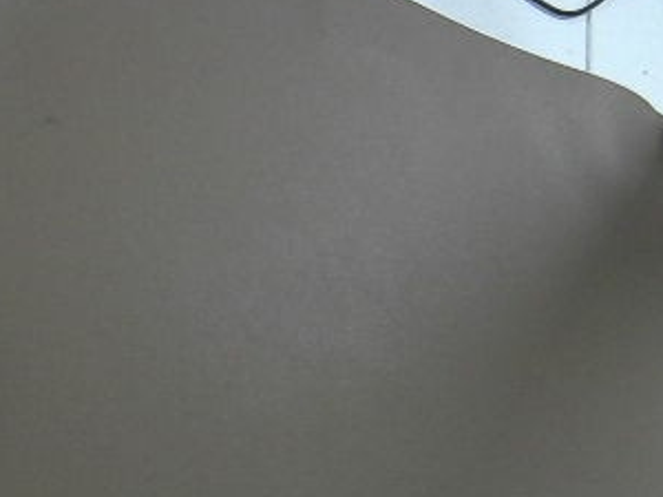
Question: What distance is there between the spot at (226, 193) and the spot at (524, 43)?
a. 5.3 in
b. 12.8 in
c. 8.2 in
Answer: b

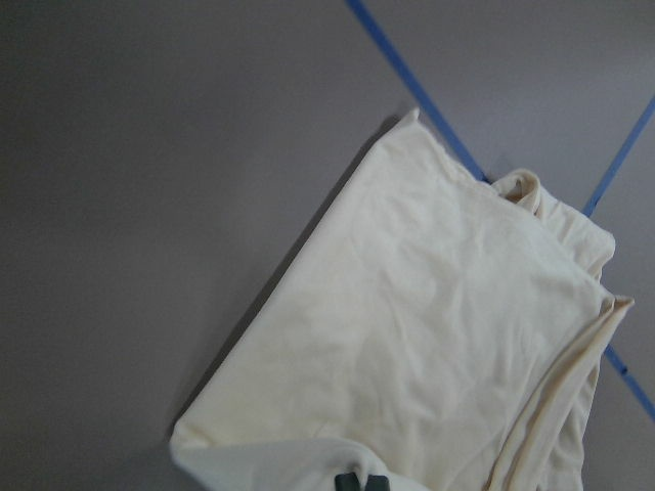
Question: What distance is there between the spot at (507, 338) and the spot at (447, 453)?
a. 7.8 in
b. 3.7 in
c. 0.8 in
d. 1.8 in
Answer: b

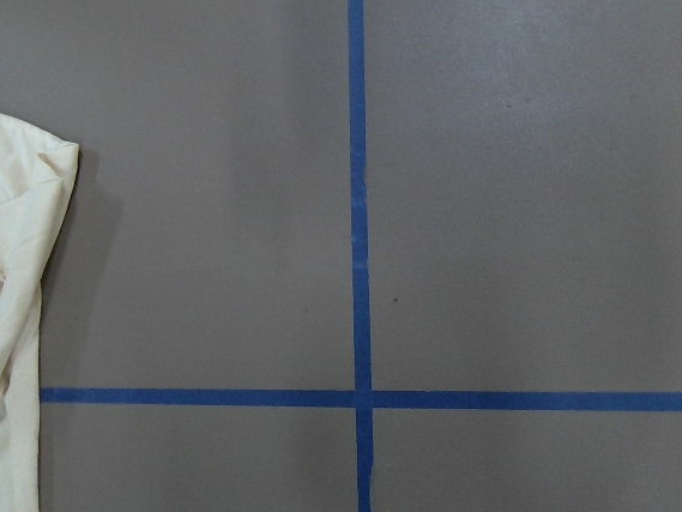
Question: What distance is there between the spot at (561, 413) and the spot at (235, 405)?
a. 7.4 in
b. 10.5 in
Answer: a

